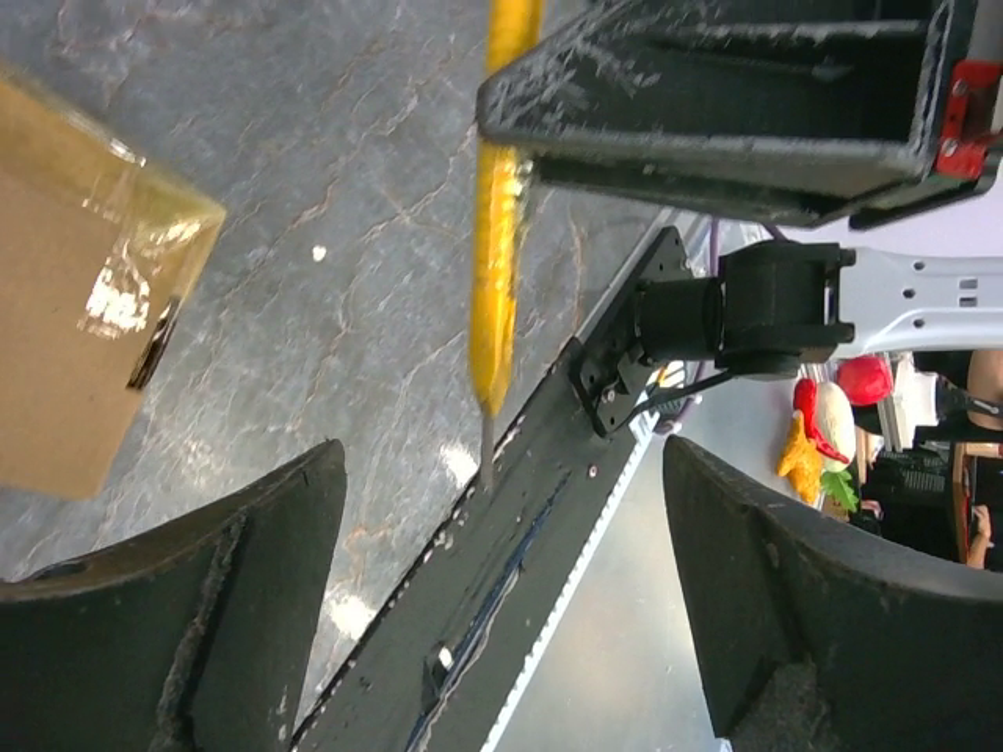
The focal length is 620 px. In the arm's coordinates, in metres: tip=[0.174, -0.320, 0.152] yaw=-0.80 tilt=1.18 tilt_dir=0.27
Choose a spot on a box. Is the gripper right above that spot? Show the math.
Box: at (105, 238)
Where the gripper would land: (231, 446)
Error right in the image ≈ -0.063 m
Error up in the image ≈ 0.058 m
Image right, in the arm's axes = (cos(yaw), sin(yaw)) = (cos(-0.80), sin(-0.80)) = (0.697, -0.717)
Image up, in the arm's axes = (-sin(yaw), cos(yaw)) = (0.717, 0.697)
Move = error right × image right + error up × image up = -0.063 × (0.697, -0.717) + 0.058 × (0.717, 0.697) = (-0.002, 0.086) m
Target = tip + move = (0.174, -0.320) + (-0.002, 0.086) = (0.172, -0.234) m
Distance to move = √((-0.002)² + 0.086²) = 0.086 m
Lined up (within 0.02 m)? 0.086 ≥ 0.02, so no
